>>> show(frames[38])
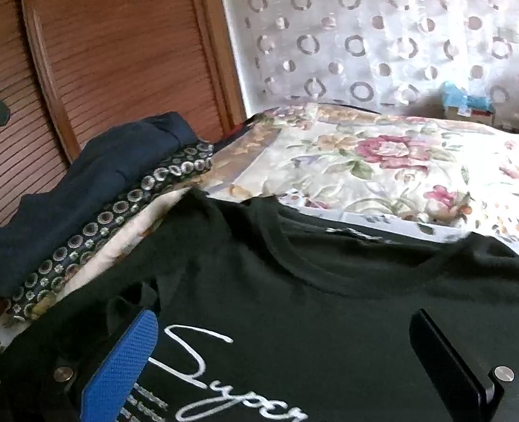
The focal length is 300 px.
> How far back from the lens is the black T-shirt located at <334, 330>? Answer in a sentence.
The depth at the black T-shirt located at <334, 330> is 0.205 meters.
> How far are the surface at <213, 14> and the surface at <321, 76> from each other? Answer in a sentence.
The surface at <213, 14> and the surface at <321, 76> are 1.002 meters apart.
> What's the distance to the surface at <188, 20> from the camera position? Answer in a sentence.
The range from the camera to the surface at <188, 20> is 0.944 meters.
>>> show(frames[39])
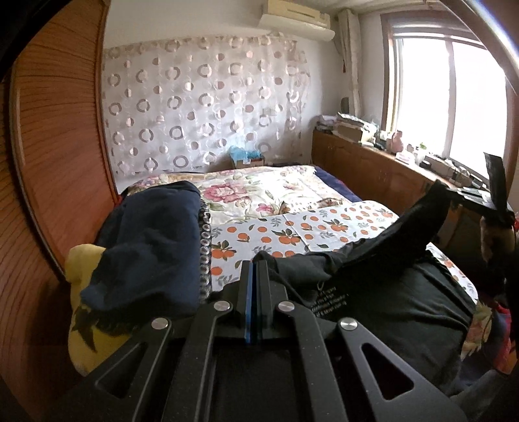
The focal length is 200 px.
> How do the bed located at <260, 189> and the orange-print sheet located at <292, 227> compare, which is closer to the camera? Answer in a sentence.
Between the bed located at <260, 189> and the orange-print sheet located at <292, 227>, the one that comes first in depth is the orange-print sheet.
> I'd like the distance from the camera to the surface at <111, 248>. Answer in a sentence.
The surface at <111, 248> sits 0.220 meters from the camera.
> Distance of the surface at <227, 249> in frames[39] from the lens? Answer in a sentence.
The distance between the lens and the surface at <227, 249> in frames[39] is 0.356 meters.
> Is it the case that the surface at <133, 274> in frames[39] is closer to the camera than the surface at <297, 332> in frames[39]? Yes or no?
no
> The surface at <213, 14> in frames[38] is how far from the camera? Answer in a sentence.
The surface at <213, 14> in frames[38] sits 1.031 meters from the camera.
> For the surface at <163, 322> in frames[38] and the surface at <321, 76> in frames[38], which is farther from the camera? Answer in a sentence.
Given the surface at <163, 322> in frames[38] and the surface at <321, 76> in frames[38], the farther one from the lens is the surface at <321, 76> in frames[38].
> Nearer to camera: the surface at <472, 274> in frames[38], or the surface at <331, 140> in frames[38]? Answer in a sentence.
Checking the surface at <472, 274> in frames[38] against the surface at <331, 140> in frames[38], the one with less depth is the surface at <472, 274> in frames[38].
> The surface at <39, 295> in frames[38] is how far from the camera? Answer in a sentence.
The picture puts the surface at <39, 295> in frames[38] at a depth of 0.228 meters.
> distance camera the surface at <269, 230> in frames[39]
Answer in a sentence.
Measured from the camera, the surface at <269, 230> in frames[39] is 0.408 meters away.
